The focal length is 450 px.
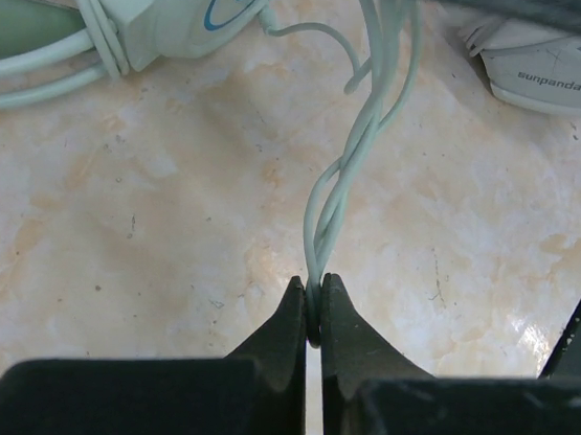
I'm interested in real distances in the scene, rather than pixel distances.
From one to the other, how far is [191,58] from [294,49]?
70 millimetres

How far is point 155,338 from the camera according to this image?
0.654 ft

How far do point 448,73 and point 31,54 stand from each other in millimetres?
248

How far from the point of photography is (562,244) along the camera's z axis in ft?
1.029

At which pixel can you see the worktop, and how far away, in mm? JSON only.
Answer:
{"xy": [76, 238], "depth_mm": 196}

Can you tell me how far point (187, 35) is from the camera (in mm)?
189

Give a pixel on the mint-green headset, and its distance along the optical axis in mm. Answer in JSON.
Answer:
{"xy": [182, 7], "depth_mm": 169}

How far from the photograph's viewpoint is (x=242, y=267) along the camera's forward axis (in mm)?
221

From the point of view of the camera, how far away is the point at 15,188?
192mm

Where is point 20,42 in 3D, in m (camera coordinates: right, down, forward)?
(-0.100, -0.065, 0.173)

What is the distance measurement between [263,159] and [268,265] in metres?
0.055

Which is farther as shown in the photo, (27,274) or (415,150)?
(415,150)

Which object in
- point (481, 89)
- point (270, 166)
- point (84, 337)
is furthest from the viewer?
point (481, 89)

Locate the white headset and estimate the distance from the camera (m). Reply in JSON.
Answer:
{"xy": [562, 64], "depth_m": 0.263}

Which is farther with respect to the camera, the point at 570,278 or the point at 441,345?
the point at 570,278

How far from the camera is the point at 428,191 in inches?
10.85

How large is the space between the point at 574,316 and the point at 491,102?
6.39 inches

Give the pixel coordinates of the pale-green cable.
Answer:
(369,122)

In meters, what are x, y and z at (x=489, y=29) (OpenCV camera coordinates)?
(0.122, -0.115, 0.271)

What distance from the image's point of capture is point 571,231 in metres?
0.320

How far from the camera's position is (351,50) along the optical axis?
269mm
